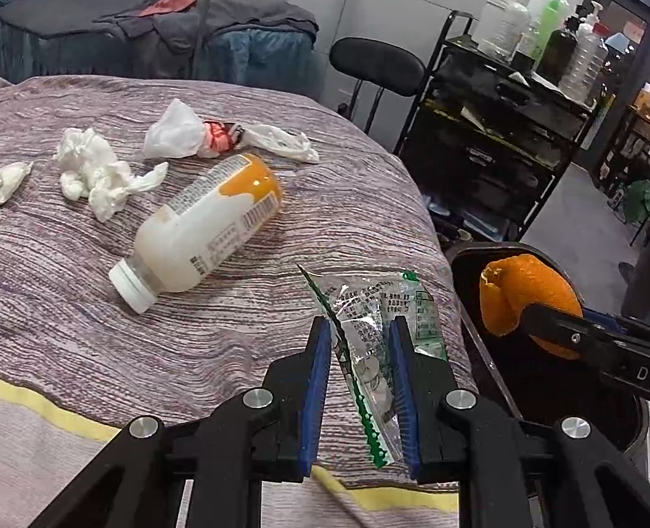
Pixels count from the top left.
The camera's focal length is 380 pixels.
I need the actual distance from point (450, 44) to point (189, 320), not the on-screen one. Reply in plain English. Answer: Measured point to point, point (450, 44) and point (189, 320) are 66.9 cm apart.
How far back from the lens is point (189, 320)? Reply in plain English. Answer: Along the camera's viewing axis, point (189, 320) is 26.2 cm out.
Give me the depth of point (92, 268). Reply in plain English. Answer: From the lens, point (92, 268) is about 24.6 cm away.
